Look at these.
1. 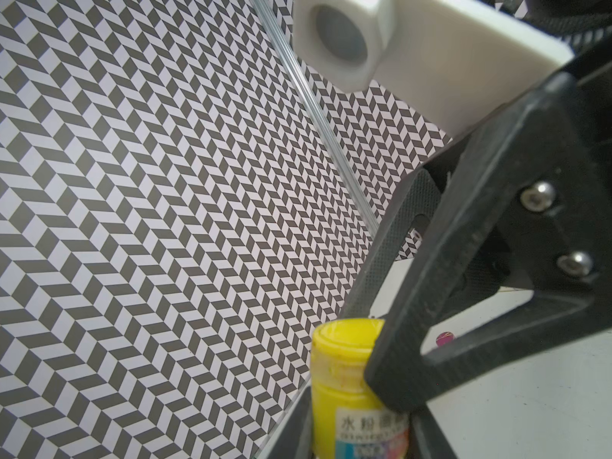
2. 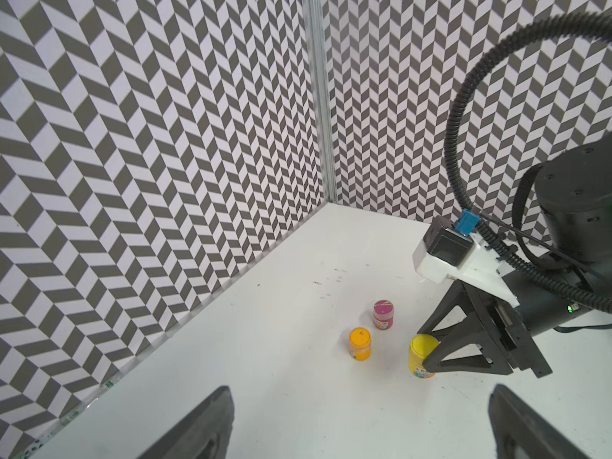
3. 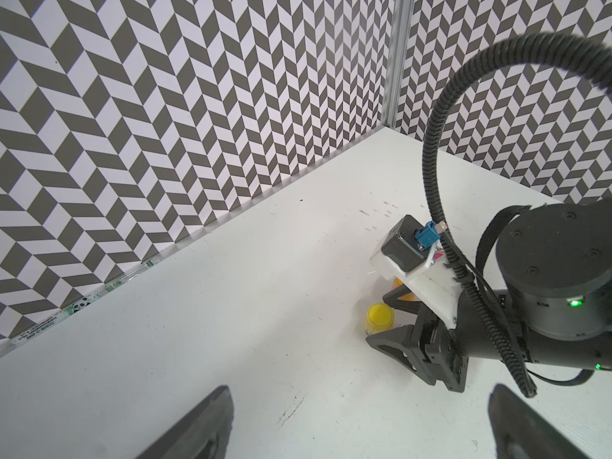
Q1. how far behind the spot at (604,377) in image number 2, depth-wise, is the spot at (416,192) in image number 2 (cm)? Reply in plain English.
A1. 40.6 cm, approximately.

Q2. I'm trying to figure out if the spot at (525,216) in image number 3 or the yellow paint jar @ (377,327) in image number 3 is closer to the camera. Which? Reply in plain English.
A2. The spot at (525,216) in image number 3 is in front.

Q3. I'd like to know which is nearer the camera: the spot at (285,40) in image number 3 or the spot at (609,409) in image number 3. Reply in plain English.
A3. The nearer one is the spot at (609,409) in image number 3.

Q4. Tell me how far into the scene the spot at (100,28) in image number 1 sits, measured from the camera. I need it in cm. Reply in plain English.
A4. Somewhere near 50.8 cm.

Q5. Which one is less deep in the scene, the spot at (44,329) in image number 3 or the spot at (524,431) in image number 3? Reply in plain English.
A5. the spot at (524,431) in image number 3

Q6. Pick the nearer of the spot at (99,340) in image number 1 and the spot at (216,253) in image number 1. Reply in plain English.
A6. Should be the spot at (99,340) in image number 1.

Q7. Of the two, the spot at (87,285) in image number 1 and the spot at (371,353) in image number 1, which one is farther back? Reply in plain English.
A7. That's the spot at (87,285) in image number 1.

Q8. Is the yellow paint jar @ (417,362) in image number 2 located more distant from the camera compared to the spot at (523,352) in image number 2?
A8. Yes.

